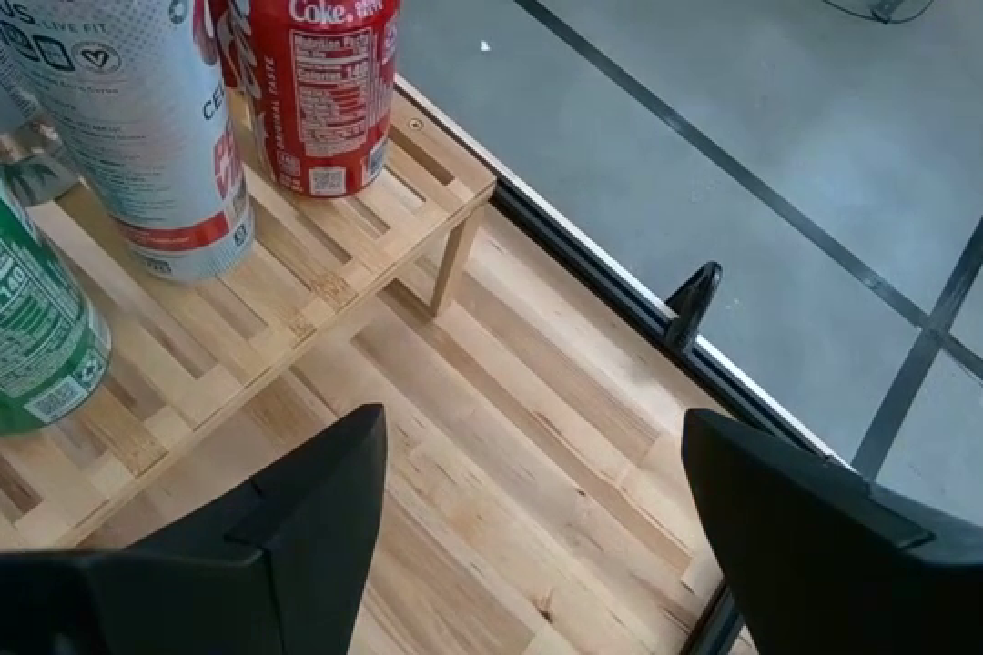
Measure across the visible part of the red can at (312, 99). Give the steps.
Real size ≈ 6.0 cm
Opposite edges: (248, 99), (390, 99)
Apparent size = 390 − 248 = 142 px
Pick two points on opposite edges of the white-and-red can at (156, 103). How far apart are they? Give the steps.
Real size ≈ 5.9 cm
Opposite edges: (72, 153), (219, 67)
Apparent size = √((219 − 72)² + (153 − 67)²) = 170 px
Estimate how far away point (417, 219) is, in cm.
31.9
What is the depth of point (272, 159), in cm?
28.2
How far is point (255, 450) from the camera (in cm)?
41.2
